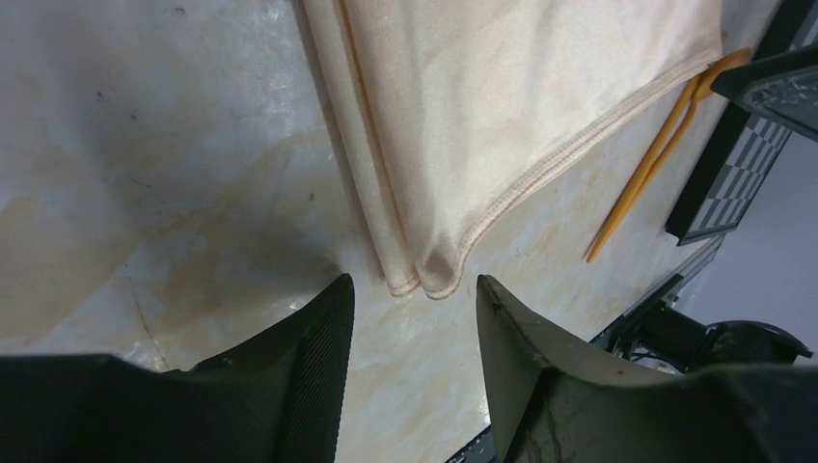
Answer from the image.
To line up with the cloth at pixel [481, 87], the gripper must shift right.
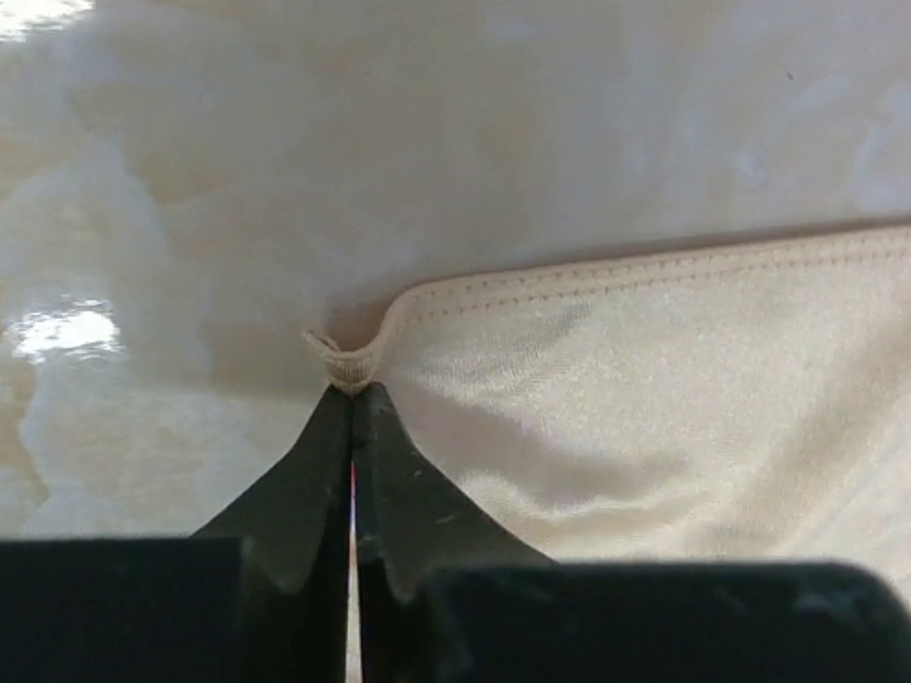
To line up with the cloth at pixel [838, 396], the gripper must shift right.
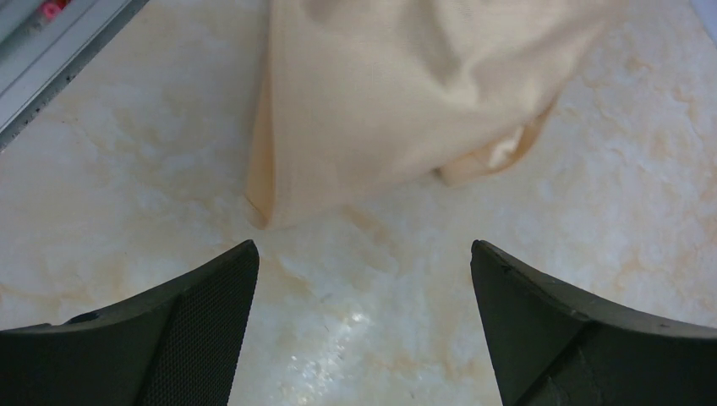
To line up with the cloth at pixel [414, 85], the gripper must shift right.
